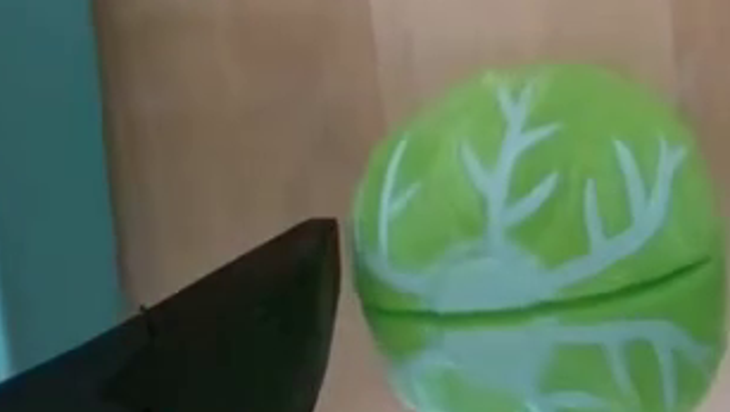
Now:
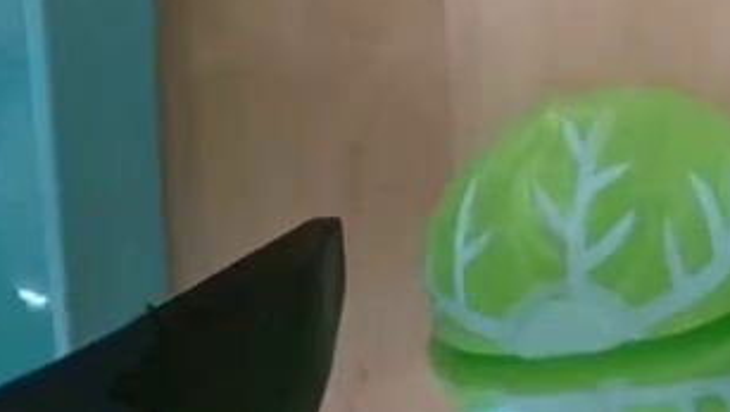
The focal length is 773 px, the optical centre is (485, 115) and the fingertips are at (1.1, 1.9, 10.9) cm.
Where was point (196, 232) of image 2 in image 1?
[149, 268]
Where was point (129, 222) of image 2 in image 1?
[75, 256]
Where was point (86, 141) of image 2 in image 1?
[23, 185]
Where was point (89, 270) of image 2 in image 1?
[33, 298]
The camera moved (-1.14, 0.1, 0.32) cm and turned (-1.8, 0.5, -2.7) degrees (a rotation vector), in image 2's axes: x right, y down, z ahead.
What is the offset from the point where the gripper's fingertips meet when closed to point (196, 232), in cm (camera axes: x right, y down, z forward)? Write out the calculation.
Same point in image 1: (149, 268)
Lens distortion: small
Without the rotation = (149, 268) rotated by (1.8, -0.5, 2.7) degrees = (137, 227)
Parallax in x = 137 - 196 = -59 px
Pixels from centre = 137 - 485 = -348 px
Depth = (focal length * move right - pixels from centre * move ahead) / parallax = (773 * (-1.14) - (-348) * 0.32) / (-59) = (-881.22 - (-111.36)) / (-59) = -769.86 / (-59) = 13.0 cm
Right of the camera = (x - centre x) * depth / focal length = (196 - 485) * 13.0 / 773 = -4.9 cm
Down from the camera = (y - centre y) * depth / focal length = (232 - 115) * 13.0 / 773 = 2.0 cm
From the fingertips = (right, down, depth) - fingertips = (-4.9, 2.0, 13.0) - (1.1, 1.9, 10.9) = (-6.0, 0.1, 2.1) cm
Is that point where the fingertips would close? no
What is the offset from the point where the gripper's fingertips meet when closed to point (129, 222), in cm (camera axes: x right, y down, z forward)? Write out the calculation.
Same point in image 1: (75, 256)
Lens distortion: small
Without the rotation = (75, 256) rotated by (1.8, -0.5, 2.7) degrees = (63, 212)
Parallax in x = 63 - 129 = -66 px
Pixels from centre = 63 - 485 = -422 px
Depth = (focal length * move right - pixels from centre * move ahead) / parallax = (773 * (-1.14) - (-422) * 0.32) / (-66) = (-881.22 - (-135.04)) / (-66) = -746.18 / (-66) = 11.3 cm
Right of the camera = (x - centre x) * depth / focal length = (129 - 485) * 11.3 / 773 = -5.2 cm
Down from the camera = (y - centre y) * depth / focal length = (222 - 115) * 11.3 / 773 = 1.6 cm
From the fingertips = (right, down, depth) - fingertips = (-5.2, 1.6, 11.3) - (1.1, 1.9, 10.9) = (-6.3, -0.3, 0.4) cm
Is that point where the fingertips would close? no
